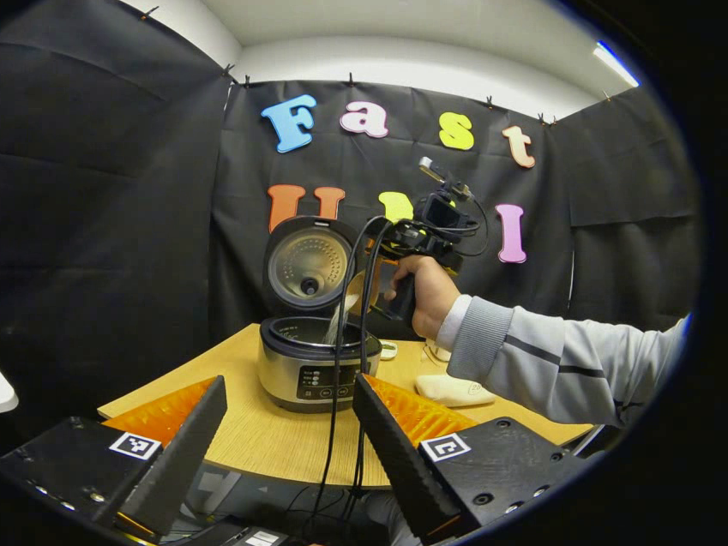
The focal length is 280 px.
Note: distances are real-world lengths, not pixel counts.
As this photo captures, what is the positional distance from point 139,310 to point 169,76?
970 millimetres

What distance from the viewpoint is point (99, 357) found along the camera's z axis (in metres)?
0.471

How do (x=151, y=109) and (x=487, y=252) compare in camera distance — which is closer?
(x=151, y=109)

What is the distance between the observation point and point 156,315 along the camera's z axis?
0.705 m

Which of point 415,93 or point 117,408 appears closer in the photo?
point 117,408

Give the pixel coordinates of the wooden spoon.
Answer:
(357,291)

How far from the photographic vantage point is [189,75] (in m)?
0.633

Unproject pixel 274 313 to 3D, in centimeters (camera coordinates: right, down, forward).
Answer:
(-20.2, 10.8, 60.0)

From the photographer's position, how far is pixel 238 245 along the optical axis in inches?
37.92

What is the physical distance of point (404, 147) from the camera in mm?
1050

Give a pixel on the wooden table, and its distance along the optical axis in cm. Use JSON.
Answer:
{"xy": [268, 443], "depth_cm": 30.0}

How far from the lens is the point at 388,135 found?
1044 millimetres

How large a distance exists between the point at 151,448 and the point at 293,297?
22.84 inches

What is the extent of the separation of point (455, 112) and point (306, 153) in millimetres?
785

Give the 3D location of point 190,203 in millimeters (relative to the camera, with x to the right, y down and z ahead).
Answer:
(-620, -291, 822)

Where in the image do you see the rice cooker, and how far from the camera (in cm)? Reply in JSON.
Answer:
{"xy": [307, 370], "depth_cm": 38.4}

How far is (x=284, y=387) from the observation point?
0.386 meters

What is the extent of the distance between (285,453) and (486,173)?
1.285 m

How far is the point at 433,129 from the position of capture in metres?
1.061

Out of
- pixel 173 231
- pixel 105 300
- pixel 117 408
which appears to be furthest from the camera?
pixel 173 231
